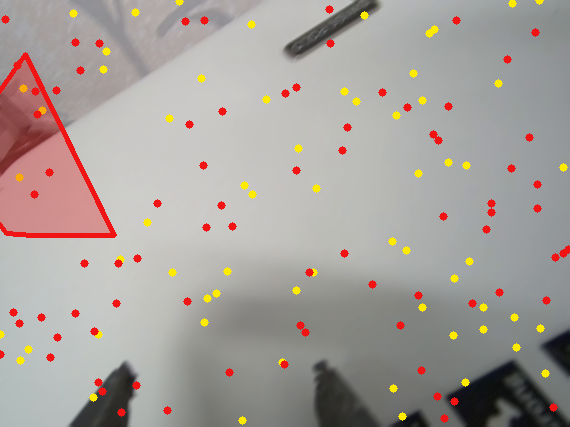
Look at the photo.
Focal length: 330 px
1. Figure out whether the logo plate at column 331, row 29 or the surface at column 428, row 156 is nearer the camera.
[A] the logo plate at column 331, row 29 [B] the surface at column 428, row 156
[B] the surface at column 428, row 156
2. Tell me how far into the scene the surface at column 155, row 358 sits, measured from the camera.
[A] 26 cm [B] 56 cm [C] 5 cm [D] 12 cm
[D] 12 cm
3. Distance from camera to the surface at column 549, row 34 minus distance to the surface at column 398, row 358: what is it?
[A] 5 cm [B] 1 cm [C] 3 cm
[A] 5 cm
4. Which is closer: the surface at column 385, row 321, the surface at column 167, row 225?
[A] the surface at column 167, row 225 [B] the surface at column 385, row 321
[B] the surface at column 385, row 321
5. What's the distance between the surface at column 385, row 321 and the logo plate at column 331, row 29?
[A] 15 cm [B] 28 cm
[A] 15 cm
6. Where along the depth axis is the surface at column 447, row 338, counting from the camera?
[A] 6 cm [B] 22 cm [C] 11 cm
[C] 11 cm
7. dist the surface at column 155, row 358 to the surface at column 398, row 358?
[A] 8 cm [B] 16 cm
[A] 8 cm
